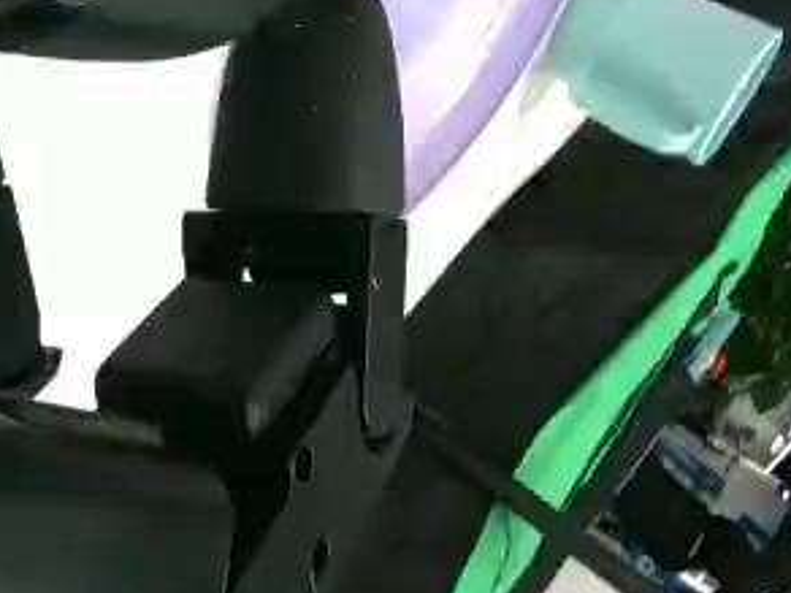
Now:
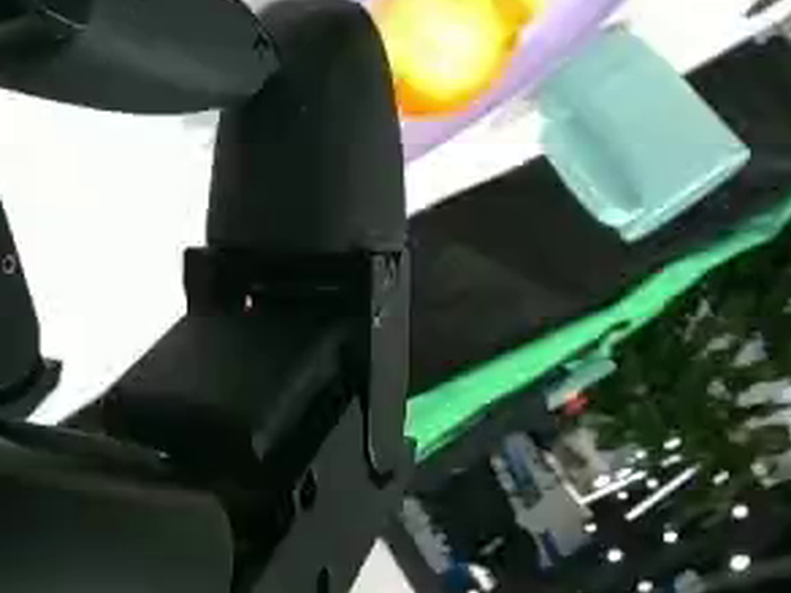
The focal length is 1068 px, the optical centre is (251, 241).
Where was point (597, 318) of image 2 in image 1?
[703, 269]
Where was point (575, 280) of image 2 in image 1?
[665, 239]
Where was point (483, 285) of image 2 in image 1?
[578, 279]
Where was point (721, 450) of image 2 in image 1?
out of view
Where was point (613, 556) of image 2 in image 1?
out of view
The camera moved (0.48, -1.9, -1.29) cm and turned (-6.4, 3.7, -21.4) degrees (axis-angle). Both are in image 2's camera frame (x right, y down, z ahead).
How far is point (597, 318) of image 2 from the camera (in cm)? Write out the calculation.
Match in image 1: (703, 269)
Lens distortion: small
With the camera's turn undone = (703, 269) rotated by (6.4, -3.7, 21.4) degrees = (605, 299)
Parallax in y = 299 - 318 = -19 px
Pixels from centre = 299 - 241 = 58 px
Depth = (focal length · move down - pixels from centre · move ahead) / parallax = (1068 · (-1.9) - 58 · (-1.29)) / (-19) = (-2029.2 - (-74.82)) / (-19) = -1954.38 / (-19) = 102.9 cm
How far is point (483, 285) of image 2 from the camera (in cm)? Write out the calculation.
Match in image 1: (578, 279)
Lens distortion: small
With the camera's turn undone = (578, 279) rotated by (6.4, -3.7, 21.4) degrees = (491, 265)
Parallax in y = 265 - 285 = -20 px
Pixels from centre = 265 - 241 = 24 px
Depth = (focal length · move down - pixels from centre · move ahead) / parallax = (1068 · (-1.9) - 24 · (-1.29)) / (-20) = (-2029.2 - (-30.96)) / (-20) = -1998.24 / (-20) = 99.9 cm
